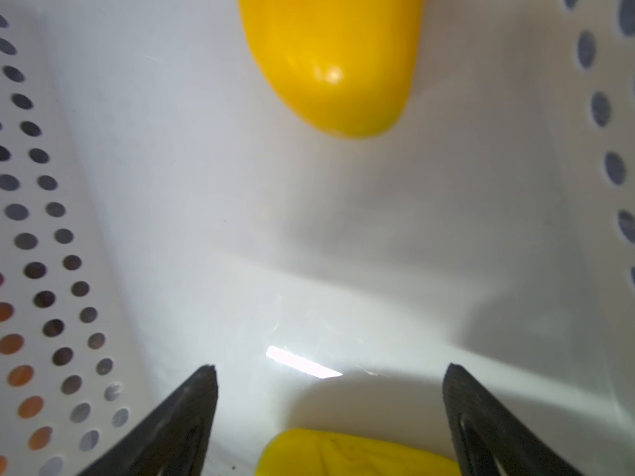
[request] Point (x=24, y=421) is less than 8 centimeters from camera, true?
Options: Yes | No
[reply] No
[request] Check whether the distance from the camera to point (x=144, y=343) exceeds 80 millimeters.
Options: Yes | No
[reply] Yes
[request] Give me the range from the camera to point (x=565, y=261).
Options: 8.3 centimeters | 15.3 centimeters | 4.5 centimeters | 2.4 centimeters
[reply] 8.3 centimeters
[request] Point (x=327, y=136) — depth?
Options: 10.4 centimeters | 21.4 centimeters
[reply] 10.4 centimeters
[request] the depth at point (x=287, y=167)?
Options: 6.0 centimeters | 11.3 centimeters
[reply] 11.3 centimeters
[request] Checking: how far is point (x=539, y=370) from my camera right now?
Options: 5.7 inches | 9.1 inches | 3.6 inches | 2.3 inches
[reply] 3.6 inches
